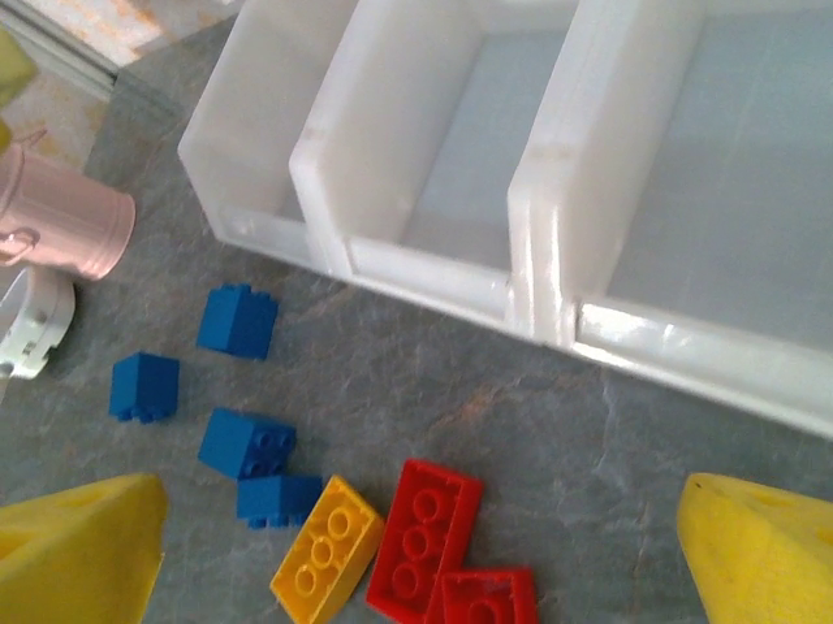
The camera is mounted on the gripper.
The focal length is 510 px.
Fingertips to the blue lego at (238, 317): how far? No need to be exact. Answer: 0.25 m.
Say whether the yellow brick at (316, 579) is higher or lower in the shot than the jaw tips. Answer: Lower.
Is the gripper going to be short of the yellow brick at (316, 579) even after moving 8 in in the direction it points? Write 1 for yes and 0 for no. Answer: 0
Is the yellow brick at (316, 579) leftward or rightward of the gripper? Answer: Left.
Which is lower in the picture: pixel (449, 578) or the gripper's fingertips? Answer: Pixel (449, 578).
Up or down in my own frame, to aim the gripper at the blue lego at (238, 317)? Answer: Down.
